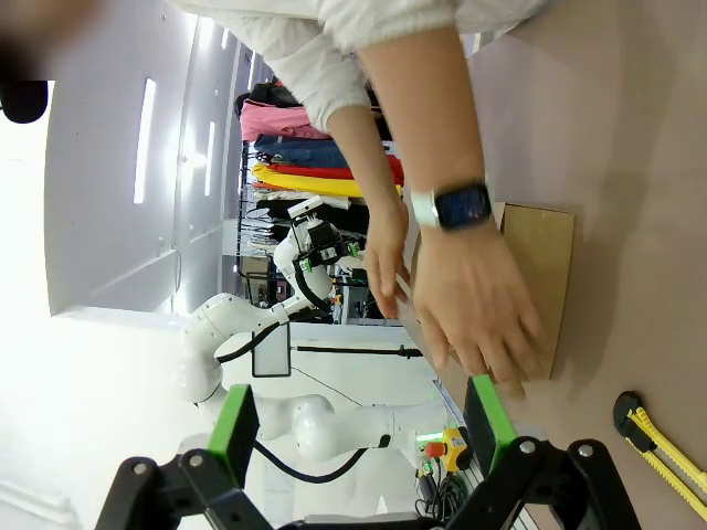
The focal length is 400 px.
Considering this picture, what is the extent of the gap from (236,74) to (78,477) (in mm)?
6075

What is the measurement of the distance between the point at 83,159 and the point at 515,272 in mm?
2637

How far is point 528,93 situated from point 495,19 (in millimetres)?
108

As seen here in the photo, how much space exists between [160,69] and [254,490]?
11.578ft

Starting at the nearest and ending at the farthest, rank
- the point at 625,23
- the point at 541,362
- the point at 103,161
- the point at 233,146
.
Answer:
the point at 625,23 → the point at 541,362 → the point at 103,161 → the point at 233,146

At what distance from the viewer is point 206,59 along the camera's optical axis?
167.65 inches

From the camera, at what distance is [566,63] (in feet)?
1.17

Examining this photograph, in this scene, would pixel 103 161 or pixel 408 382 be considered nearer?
pixel 408 382

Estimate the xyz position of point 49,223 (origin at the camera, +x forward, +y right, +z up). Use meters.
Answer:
(1.759, -1.703, 0.279)

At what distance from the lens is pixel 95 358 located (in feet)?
6.06

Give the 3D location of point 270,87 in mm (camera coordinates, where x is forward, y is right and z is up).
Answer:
(1940, -448, 989)

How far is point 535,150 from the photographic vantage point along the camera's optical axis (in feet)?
1.43

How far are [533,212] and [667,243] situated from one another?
13.8 centimetres

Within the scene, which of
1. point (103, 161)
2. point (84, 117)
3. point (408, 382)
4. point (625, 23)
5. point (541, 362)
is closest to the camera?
point (625, 23)

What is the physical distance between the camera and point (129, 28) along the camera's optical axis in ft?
7.37

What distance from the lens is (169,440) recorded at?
1.94 m

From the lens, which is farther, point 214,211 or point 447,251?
point 214,211

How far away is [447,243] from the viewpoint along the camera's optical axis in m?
0.33

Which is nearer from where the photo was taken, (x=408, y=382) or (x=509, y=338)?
(x=509, y=338)

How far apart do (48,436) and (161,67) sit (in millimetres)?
3195

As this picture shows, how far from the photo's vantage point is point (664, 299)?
240 millimetres

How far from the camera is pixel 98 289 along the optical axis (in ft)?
8.03

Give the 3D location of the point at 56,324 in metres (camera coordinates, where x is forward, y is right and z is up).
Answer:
(1.804, -1.679, -0.286)
